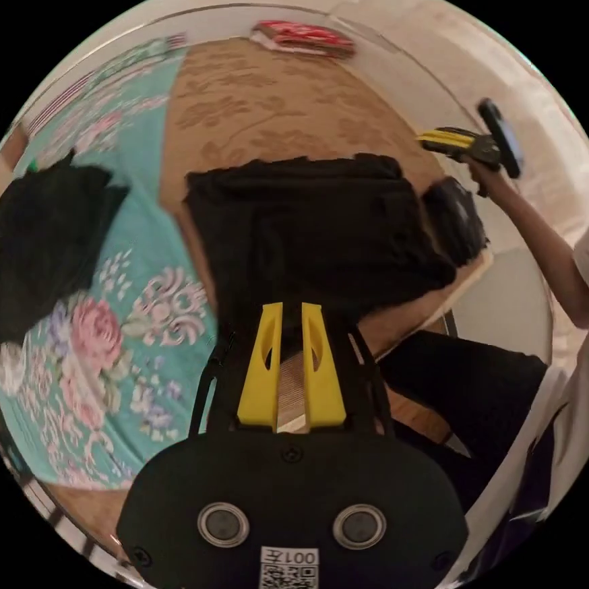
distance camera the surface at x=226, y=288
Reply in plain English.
Its depth is about 28.5 centimeters.
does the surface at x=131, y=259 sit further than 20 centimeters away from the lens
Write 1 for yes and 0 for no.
1
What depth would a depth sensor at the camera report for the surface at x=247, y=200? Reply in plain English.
About 31.1 centimeters.
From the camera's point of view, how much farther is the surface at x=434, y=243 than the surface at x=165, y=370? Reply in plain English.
It's 16.1 centimeters farther away.
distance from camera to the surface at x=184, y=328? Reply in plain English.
It's about 26.4 centimeters away.
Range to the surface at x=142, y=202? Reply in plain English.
The depth is 28.0 centimeters.
